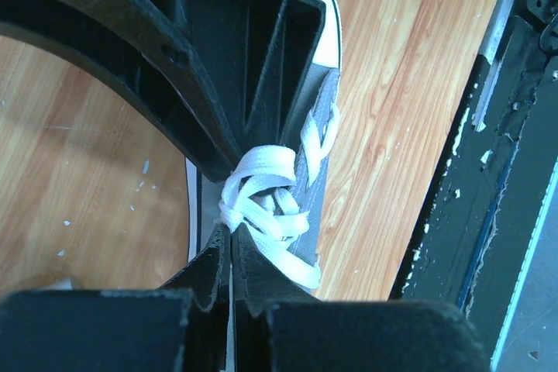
Numbering them 1 and 2 from the left in this photo, which gets number 1, the bunched knot at (265, 203) or the black mounting rail at (490, 156)?
=> the bunched knot
If the black mounting rail at (490, 156) were shoved straight away from the bunched knot at (265, 203), which way would it slide in the camera's view, left or right?
=> right
To bring the camera into contact with one of the bunched knot at (265, 203) or the black mounting rail at (490, 156), which needs less travel?
=> the bunched knot
